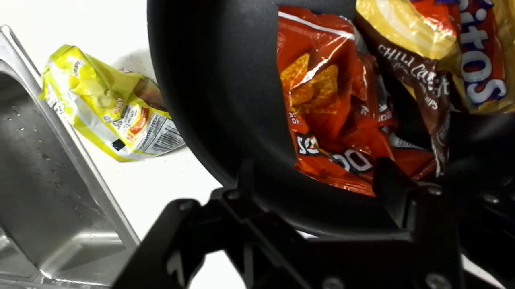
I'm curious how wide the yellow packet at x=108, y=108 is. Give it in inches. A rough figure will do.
About 3 inches, judging by the image.
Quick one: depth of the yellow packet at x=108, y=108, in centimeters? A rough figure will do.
26 centimeters from the camera.
